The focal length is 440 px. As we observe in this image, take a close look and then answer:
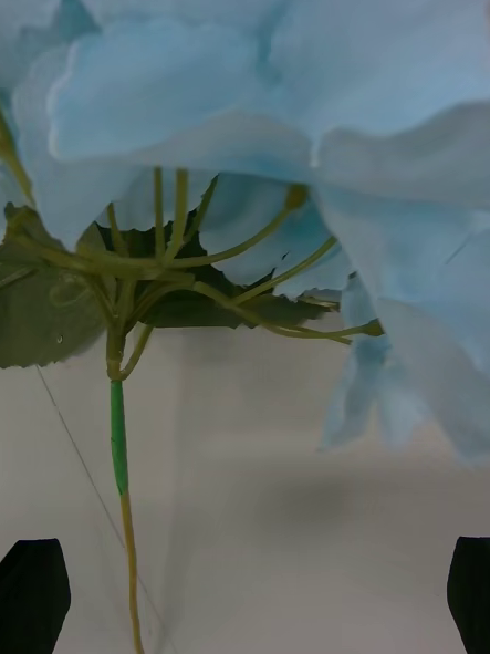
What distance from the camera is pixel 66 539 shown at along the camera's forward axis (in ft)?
0.64

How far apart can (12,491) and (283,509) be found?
120mm

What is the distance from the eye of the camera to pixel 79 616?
216 mm

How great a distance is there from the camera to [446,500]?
6.17 inches

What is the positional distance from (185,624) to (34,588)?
151mm

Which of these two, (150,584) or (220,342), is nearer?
(220,342)

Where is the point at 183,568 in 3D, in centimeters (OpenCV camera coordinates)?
(-2.8, 10.8, 19.1)

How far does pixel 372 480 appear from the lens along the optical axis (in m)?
0.16

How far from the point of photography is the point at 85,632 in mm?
220

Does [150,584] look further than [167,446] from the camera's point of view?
Yes

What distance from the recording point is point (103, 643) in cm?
22.0

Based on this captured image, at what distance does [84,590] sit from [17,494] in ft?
0.20

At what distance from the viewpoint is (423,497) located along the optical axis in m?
0.16

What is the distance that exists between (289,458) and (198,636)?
0.389 ft

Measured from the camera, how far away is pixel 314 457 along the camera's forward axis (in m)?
0.16

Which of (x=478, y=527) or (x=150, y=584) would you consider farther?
(x=150, y=584)

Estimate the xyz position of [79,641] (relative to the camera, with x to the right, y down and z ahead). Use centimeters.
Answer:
(-8.7, 16.6, 22.3)
